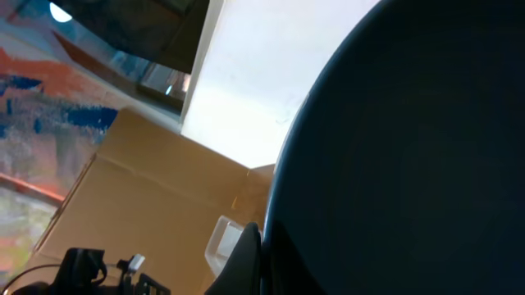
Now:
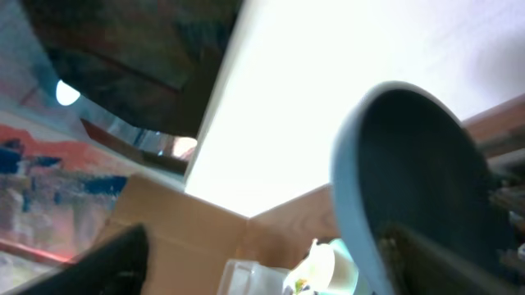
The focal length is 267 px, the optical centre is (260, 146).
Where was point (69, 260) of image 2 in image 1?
[52, 193]
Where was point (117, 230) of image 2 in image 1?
[105, 168]
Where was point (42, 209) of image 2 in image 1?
[20, 137]
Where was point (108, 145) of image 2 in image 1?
[95, 71]
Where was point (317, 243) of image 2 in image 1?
hidden
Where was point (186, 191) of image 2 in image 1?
[182, 132]
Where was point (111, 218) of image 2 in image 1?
[97, 154]
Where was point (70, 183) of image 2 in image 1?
[53, 110]
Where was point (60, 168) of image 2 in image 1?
[40, 92]
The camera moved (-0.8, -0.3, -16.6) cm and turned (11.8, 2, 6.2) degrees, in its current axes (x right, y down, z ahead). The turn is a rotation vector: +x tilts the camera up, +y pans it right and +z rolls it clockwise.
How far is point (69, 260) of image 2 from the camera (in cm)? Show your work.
Same point in image 1: (52, 193)
Lens distortion: small
Corrected for the turn = (52, 193) rotated by (-11.8, -2, -6.2) degrees = (31, 281)
Parallax in x = 31 - 69 = -38 px
Pixels from centre = 31 - 260 = -229 px
Depth = (focal length * move right - pixels from centre * move ahead) / parallax = (267 * (-0.8) - (-229) * (-16.6)) / (-38) = (-213.6 - 3801.4) / (-38) = -4015 / (-38) = 105.7 cm
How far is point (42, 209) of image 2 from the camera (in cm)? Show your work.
Same point in image 1: (20, 137)
Lens distortion: small
Corrected for the turn = (20, 137) rotated by (-11.8, -2, -6.2) degrees = (0, 221)
Parallax in x = 0 - 42 = -42 px
Pixels from centre = 0 - 260 = -260 px
Depth = (focal length * move right - pixels from centre * move ahead) / parallax = (267 * (-0.8) - (-260) * (-16.6)) / (-42) = (-213.6 - 4316) / (-42) = -4529.6 / (-42) = 107.8 cm
